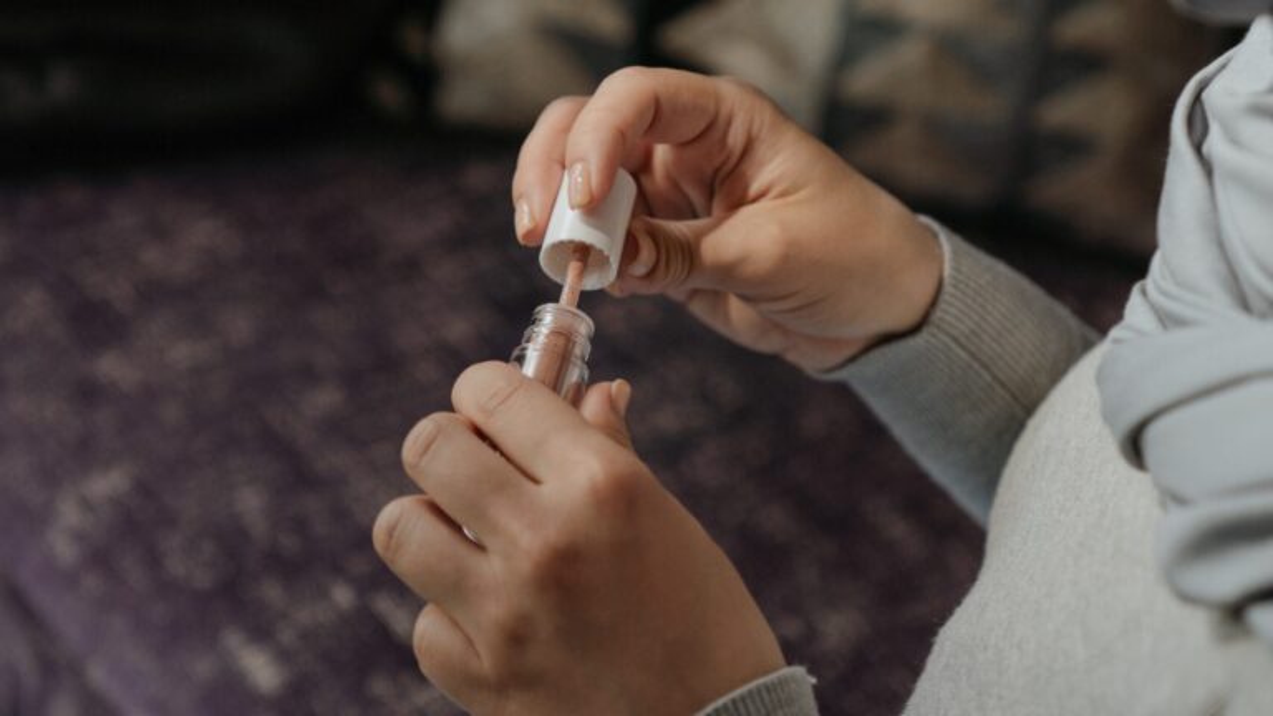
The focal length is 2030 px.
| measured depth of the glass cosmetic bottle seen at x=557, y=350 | 544 mm |
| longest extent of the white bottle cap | 36 mm |
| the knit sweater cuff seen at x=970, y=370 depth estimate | 648 mm |
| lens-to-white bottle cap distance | 565 mm |
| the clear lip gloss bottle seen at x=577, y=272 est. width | 18 mm |
